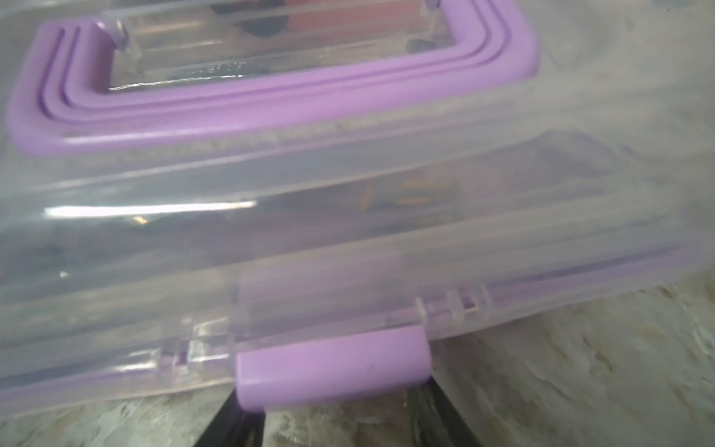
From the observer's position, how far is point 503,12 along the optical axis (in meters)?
0.083

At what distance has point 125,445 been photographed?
125 millimetres

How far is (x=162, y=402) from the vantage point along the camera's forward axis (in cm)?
13.3

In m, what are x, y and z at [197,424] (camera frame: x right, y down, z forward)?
(-0.078, 0.090, 0.130)

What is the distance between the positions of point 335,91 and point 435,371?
0.134 meters

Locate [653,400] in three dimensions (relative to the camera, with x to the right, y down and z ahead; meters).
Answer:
(0.138, 0.077, 0.143)

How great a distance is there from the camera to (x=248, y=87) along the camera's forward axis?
68mm

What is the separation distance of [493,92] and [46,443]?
0.238 meters

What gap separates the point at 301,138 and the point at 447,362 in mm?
131

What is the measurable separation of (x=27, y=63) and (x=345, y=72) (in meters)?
0.086

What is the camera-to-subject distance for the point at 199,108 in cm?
6.5

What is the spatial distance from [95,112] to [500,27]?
0.356 feet

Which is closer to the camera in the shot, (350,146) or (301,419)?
(350,146)

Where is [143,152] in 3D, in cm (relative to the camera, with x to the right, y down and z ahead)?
(-5.4, -1.7, 6.5)

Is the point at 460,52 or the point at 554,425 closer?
the point at 460,52

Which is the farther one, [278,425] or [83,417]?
[83,417]

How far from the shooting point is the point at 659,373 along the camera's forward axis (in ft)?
0.487

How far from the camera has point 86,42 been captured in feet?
0.235

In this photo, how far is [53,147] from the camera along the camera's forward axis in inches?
2.33

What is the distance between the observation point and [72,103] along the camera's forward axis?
0.206 ft

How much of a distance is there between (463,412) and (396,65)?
0.143m
